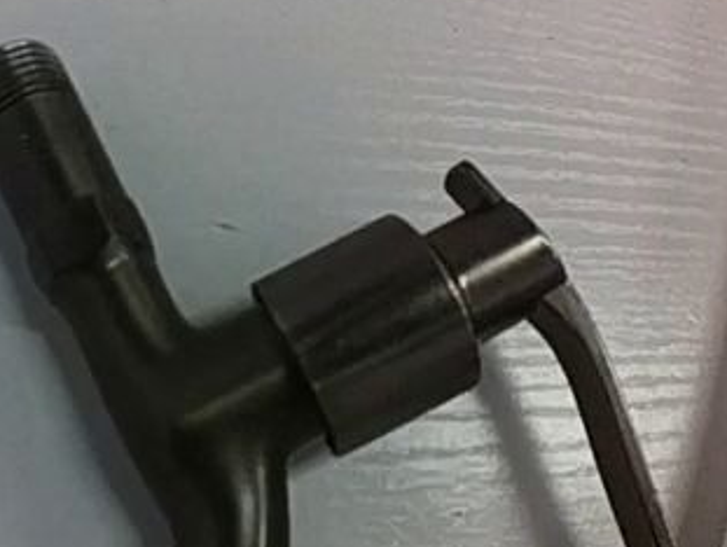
So how far away from us is the black faucet located at (269,375) in this picture in cm? Roughly is fine. Use a full sentence. Measured from the camera, the black faucet located at (269,375) is 11 cm away.
Quick one: pixel (223,452) or pixel (330,457), which is farther out from the camera? Use a full sentence. Comparing how far pixel (330,457) and pixel (223,452) are from the camera, the farther is pixel (330,457).
Next, the distance between pixel (43,419) and the black faucet located at (269,375). Use cm. Roughly is fine. Use a full sentence. Pixel (43,419) and the black faucet located at (269,375) sit about 4 cm from each other.
How far does the camera sit from pixel (337,384) in cm? Roughly is fine. Use a full sentence. Along the camera's viewing axis, pixel (337,384) is 11 cm out.
Pixel (43,419) vs pixel (646,162): is the first one farther from the camera? (yes/no) No.
Distance of pixel (125,386) from camera < 4.8 cm? (yes/no) No.
Along the viewing direction, how far away is pixel (272,473) in cm? Roughly is fine. Use a full sentence. The camera sees pixel (272,473) at a depth of 11 cm.
Can you measure pixel (646,162) to pixel (125,386) in cm? Roughly is fine. Use a full sentence. A string stretched from pixel (646,162) to pixel (125,386) would measure 11 cm.
